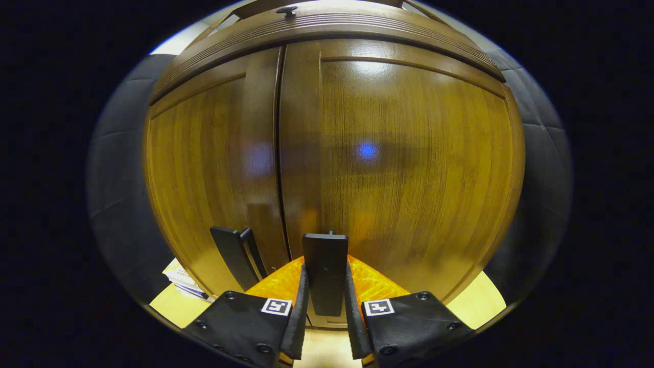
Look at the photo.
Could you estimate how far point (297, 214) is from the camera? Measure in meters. The depth is 0.130 m.
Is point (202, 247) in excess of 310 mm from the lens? nope
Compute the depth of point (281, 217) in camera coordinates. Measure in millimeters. Somewhere near 134 mm.
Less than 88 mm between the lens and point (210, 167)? nope
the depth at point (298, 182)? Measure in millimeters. 122 mm, roughly.
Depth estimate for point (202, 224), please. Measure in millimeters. It's about 148 mm away.
